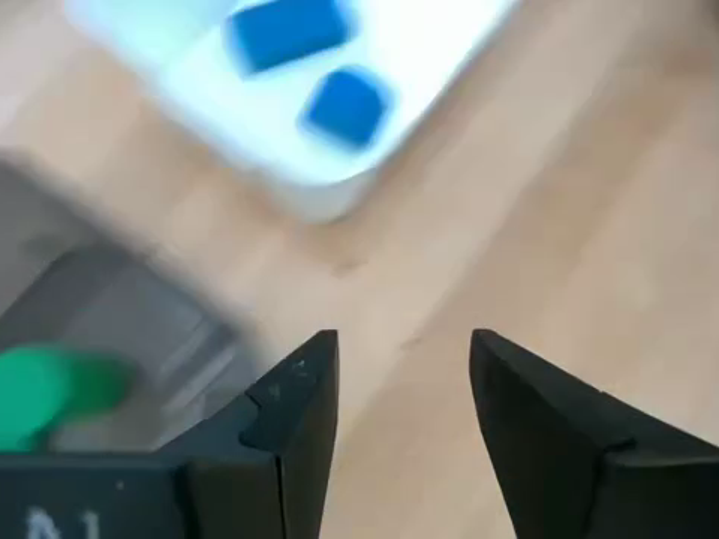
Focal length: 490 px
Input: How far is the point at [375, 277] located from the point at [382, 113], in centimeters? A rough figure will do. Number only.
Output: 9
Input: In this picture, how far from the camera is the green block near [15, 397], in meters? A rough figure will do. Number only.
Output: 0.17
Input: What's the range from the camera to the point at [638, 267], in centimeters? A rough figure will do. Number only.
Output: 27
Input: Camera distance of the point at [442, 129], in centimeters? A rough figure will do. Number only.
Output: 28
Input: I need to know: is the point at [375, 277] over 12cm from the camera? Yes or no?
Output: yes
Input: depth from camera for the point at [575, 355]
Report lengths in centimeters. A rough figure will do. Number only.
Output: 26
